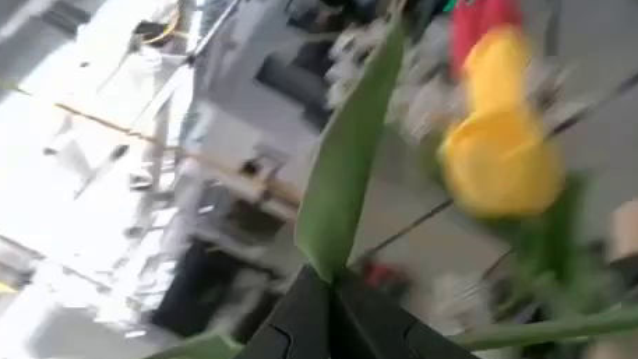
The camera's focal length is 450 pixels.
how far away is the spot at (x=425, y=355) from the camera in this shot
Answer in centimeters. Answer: 6.2 cm.
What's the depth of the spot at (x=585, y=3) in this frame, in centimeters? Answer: 295.8 cm.
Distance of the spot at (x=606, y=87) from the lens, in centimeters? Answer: 234.4 cm.
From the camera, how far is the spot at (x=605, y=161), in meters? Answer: 2.094 m.
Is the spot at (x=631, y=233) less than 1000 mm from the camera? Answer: Yes.
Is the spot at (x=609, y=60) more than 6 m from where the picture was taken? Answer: No.
